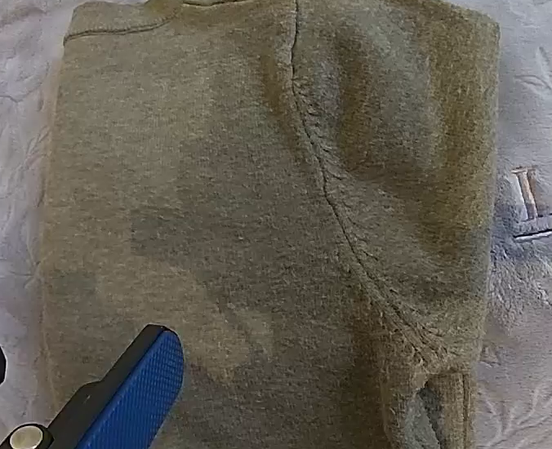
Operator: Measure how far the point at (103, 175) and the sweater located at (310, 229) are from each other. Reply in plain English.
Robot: The point at (103, 175) and the sweater located at (310, 229) are 11.2 centimeters apart.
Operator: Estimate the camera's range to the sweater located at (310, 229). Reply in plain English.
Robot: The distance from the camera to the sweater located at (310, 229) is 20.6 centimeters.
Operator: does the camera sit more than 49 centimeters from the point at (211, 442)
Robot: No
